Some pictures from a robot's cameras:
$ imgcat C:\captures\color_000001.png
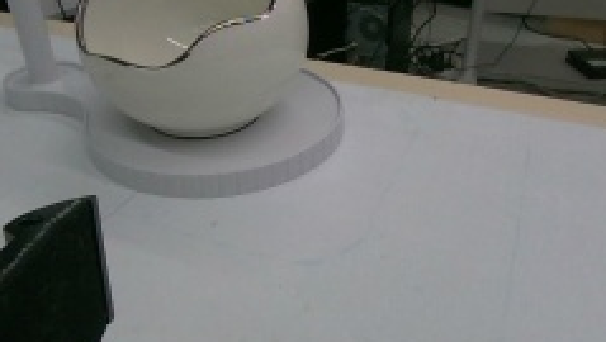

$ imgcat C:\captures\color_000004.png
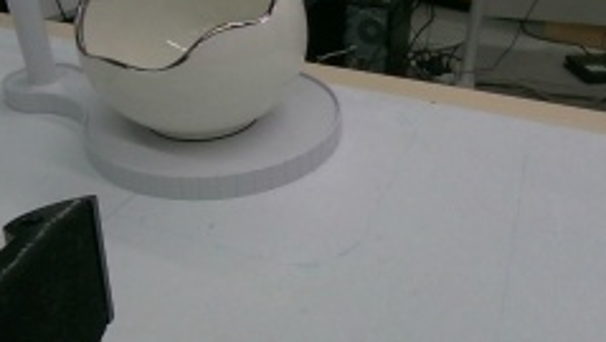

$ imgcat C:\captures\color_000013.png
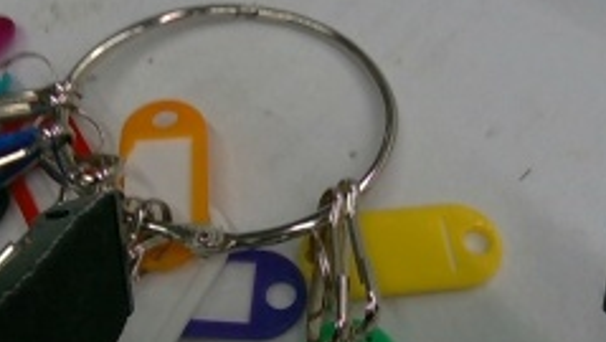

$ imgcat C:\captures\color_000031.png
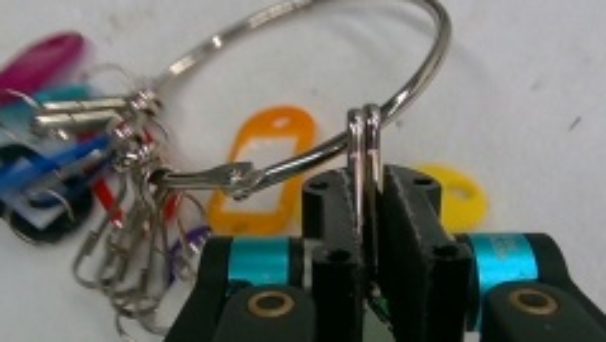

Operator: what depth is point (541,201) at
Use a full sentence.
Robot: From where the picture was taken, point (541,201) is about 13.2 cm away.
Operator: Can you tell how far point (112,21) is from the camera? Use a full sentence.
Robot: The camera sees point (112,21) at a depth of 19.6 cm.
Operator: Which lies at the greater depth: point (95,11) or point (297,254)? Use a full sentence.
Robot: Checking point (95,11) against point (297,254), the farther from the camera turns out to be point (95,11).
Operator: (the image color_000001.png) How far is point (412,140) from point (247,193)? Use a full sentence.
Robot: Going straight from point (412,140) to point (247,193) covers 11.6 cm.
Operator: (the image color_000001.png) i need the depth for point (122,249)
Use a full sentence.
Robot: Along the camera's viewing axis, point (122,249) is 27.0 cm out.
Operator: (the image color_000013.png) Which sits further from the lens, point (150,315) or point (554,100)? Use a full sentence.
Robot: For point (554,100) versus point (150,315), the deeper object is point (554,100).
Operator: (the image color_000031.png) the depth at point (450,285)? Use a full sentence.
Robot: By my estimate, point (450,285) is 7.7 cm from the camera.
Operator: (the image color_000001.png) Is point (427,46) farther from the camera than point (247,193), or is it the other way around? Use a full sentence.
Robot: Checking point (427,46) against point (247,193), the farther from the camera turns out to be point (427,46).
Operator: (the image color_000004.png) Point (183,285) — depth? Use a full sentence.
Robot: The distance from the camera to point (183,285) is 25.0 cm.
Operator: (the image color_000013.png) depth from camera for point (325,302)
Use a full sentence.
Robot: The distance between the camera and point (325,302) comes out to 11.9 cm.
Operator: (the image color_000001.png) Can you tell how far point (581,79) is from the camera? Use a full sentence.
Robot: Point (581,79) sits 198.8 cm from the camera.
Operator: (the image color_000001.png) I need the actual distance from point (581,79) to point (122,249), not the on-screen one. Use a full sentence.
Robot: The vector from point (581,79) to point (122,249) has a length of 207.1 cm.
